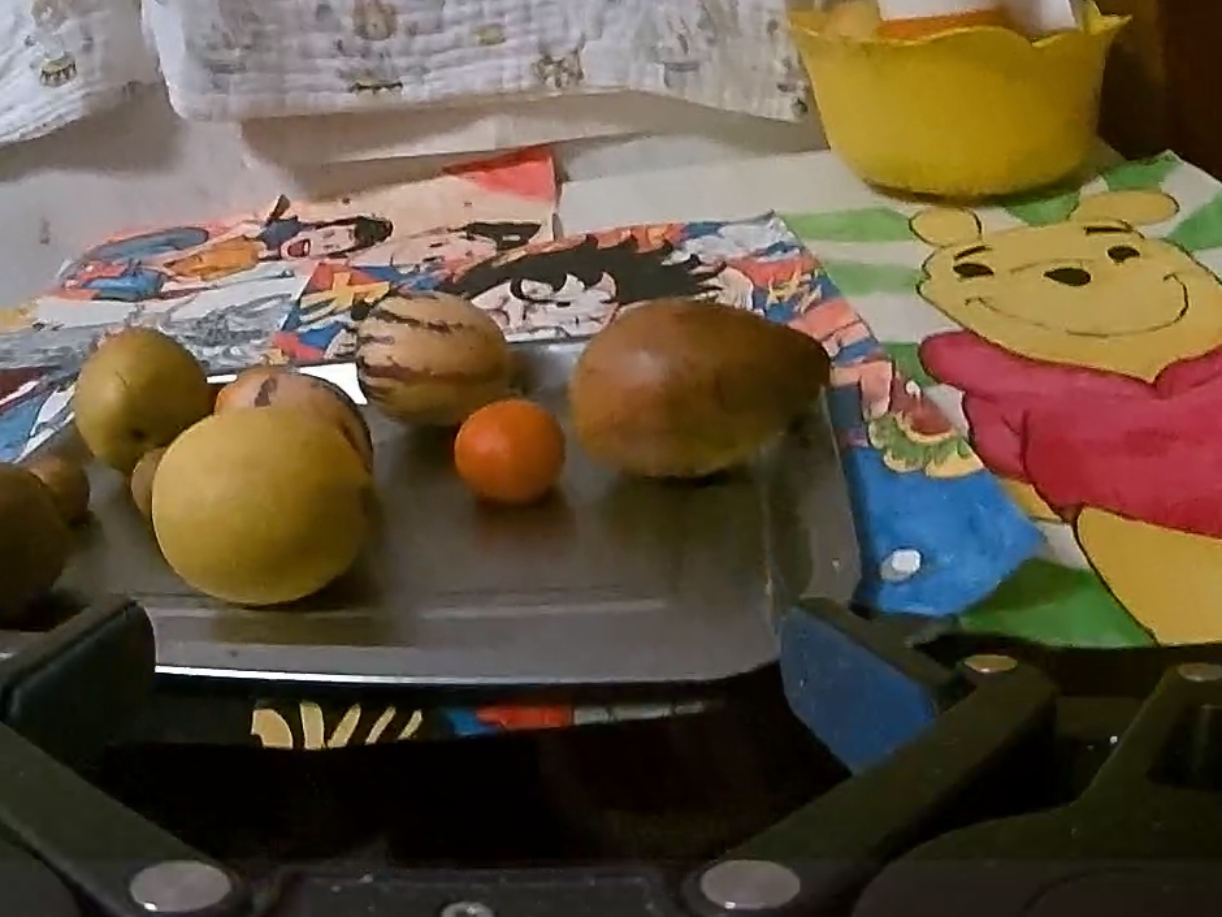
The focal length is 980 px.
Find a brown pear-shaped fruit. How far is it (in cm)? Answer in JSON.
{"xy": [684, 388], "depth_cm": 26.4}
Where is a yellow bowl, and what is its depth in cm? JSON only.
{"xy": [965, 112], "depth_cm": 44.4}
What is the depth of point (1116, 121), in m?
0.493
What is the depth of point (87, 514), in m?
0.341
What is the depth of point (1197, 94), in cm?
45.0
